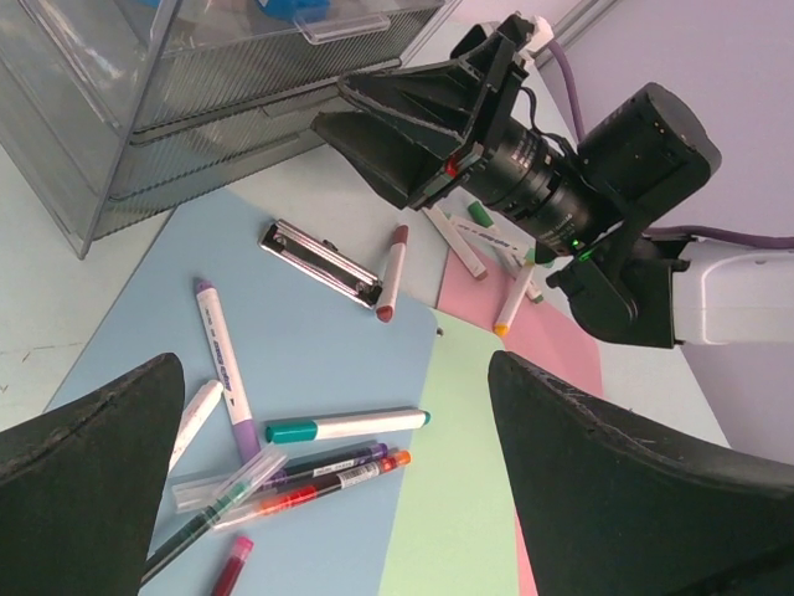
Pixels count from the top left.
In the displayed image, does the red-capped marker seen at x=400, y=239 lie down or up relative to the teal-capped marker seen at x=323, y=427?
Up.
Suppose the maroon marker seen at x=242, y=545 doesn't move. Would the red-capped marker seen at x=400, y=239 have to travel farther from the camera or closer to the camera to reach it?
Closer.
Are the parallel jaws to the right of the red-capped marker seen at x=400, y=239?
No.
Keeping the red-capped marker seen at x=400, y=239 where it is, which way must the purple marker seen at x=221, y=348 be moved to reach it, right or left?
Right.
